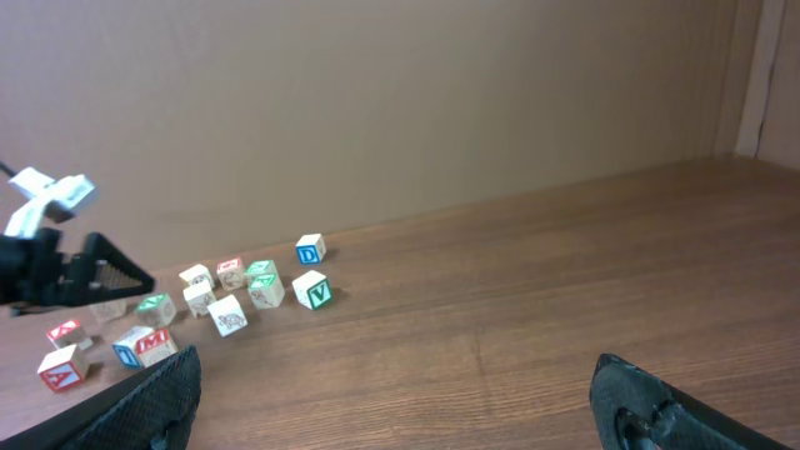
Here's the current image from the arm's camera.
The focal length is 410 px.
> How far away is the block seen at (313, 286) from the hand's fingertips?
36.4 centimetres
